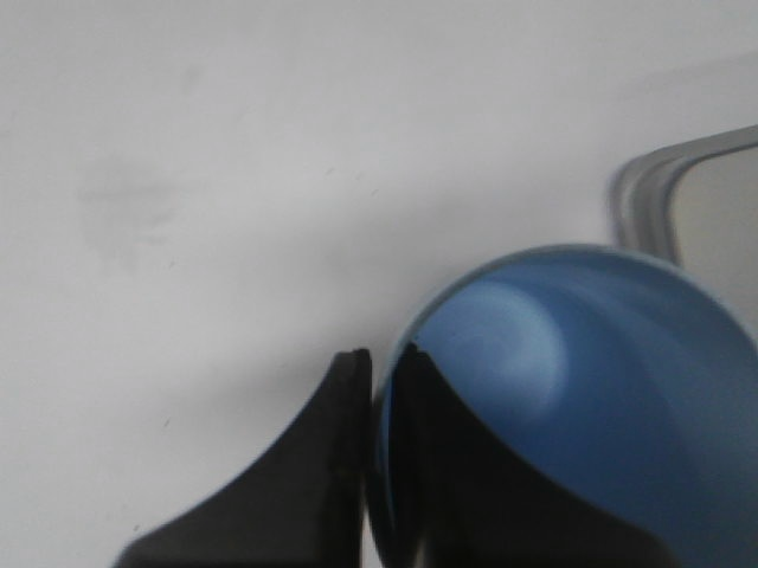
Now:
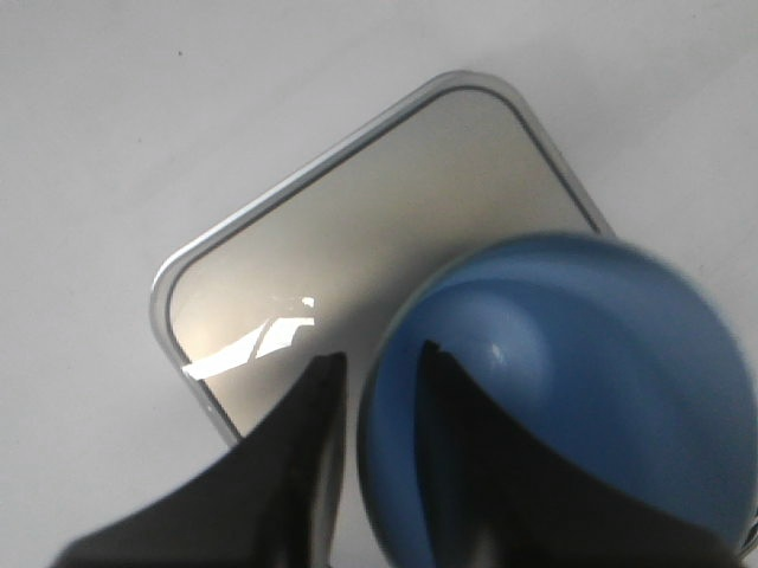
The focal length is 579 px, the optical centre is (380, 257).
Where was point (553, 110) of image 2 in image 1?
out of view
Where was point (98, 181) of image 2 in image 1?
[575, 75]
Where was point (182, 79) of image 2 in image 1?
[667, 19]
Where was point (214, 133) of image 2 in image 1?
[679, 69]
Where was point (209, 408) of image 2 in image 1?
hidden
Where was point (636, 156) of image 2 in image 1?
out of view
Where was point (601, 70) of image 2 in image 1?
out of view
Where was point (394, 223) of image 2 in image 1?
out of view
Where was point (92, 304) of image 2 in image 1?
[537, 170]
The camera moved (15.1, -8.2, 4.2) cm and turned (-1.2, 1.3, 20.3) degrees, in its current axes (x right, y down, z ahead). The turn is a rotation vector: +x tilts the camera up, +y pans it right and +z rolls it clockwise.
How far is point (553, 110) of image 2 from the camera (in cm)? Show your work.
Same point in image 1: out of view, so can't triangulate
Depth ≈ 22.6 cm
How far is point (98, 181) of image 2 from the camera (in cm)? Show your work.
Same point in image 1: (575, 75)
Lens distortion: small
Corrected for the turn = (575, 75) rotated by (1.2, -1.3, -20.3) degrees = (485, 9)
Shift in x = 485 - 98 = 387 px
Pixels from centre = 485 - 380 = 105 px
Depth = (focal length × move right - pixels from centre × move ahead) / shift = (579 × 15.1 - 105 × 4.2) / 387 = (8742.9 - 441) / 387 = 8301.9 / 387 = 21.5 cm
